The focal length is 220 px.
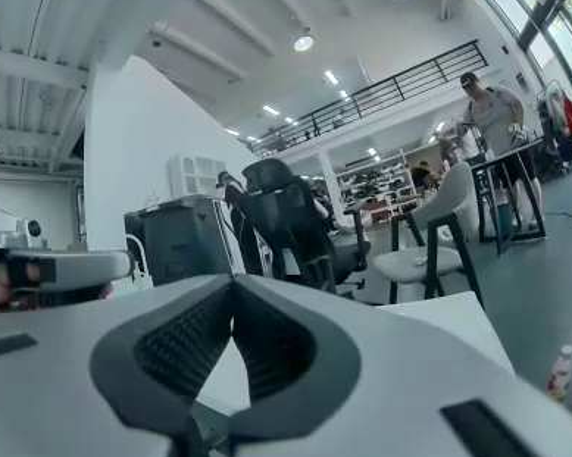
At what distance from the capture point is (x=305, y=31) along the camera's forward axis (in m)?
4.681

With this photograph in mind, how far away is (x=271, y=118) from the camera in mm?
7637

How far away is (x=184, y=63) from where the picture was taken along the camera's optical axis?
15.890 ft

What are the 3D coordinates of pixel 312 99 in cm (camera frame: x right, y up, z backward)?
(114.9, 468.7, -736.3)

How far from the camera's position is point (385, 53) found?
15.827ft

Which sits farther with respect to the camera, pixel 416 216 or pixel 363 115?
pixel 363 115

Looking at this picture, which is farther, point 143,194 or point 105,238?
point 143,194

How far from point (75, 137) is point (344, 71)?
308.65 inches

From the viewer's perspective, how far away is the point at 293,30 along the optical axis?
4794 mm

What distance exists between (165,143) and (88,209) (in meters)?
1.927

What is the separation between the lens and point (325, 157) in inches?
236.90

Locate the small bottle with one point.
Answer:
[563,371]

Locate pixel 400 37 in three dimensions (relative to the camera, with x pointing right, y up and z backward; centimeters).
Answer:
(348.1, 488.5, -448.7)

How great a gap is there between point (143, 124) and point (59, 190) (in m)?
2.653

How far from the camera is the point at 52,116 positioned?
5.383ft

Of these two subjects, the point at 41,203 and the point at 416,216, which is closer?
the point at 416,216

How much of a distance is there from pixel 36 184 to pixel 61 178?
0.530 metres

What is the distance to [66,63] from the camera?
1076 millimetres
